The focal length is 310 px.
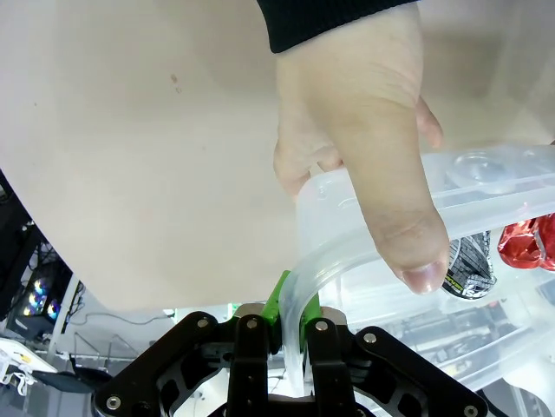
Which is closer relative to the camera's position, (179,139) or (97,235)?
(179,139)

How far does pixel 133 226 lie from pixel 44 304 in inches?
70.33

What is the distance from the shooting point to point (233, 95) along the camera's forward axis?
31.5 cm

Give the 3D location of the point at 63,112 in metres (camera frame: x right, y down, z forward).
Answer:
(-0.256, -0.121, 0.303)

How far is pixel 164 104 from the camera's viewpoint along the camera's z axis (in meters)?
0.314

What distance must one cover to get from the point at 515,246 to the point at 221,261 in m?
0.410

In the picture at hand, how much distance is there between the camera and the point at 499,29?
10.04 inches

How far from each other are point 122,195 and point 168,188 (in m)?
0.070

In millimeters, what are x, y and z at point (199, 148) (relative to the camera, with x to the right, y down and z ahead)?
(-91, -75, 356)

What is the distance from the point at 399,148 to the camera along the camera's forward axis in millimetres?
116

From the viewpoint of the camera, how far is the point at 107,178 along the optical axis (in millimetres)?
373

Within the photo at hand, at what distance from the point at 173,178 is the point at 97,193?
4.73 inches

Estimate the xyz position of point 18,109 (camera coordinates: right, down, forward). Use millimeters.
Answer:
(-330, -131, 287)

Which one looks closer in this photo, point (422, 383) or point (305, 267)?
point (422, 383)

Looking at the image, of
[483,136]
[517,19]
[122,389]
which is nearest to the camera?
[122,389]

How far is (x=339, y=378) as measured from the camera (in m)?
0.084

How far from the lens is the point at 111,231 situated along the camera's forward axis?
43.8cm

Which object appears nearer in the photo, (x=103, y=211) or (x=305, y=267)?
(x=305, y=267)

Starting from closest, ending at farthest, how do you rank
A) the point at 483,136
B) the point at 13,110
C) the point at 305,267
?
the point at 305,267
the point at 13,110
the point at 483,136

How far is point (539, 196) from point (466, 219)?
52mm

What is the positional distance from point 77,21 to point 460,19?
408 millimetres

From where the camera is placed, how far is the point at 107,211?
0.410 m

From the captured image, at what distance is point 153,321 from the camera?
225.1cm
